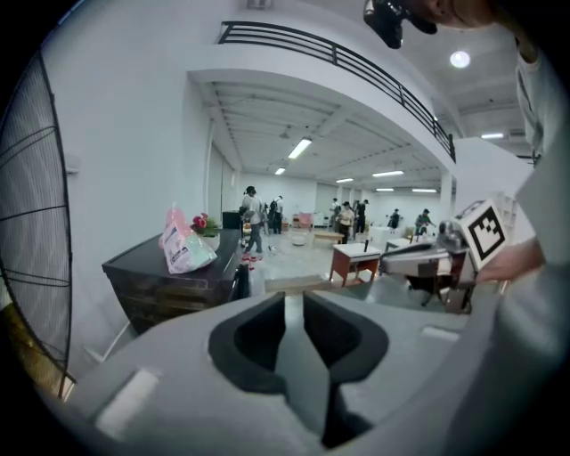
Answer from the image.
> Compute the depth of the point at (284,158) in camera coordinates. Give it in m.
4.295 metres or so.
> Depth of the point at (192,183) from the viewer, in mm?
The point at (192,183) sits about 1524 millimetres away.
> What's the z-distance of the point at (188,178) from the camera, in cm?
The point at (188,178) sits about 138.7 centimetres away.
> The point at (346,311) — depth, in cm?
6.8 centimetres from the camera.
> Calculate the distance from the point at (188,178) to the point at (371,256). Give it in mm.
It's about 2586 millimetres.
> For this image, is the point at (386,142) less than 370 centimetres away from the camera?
Yes
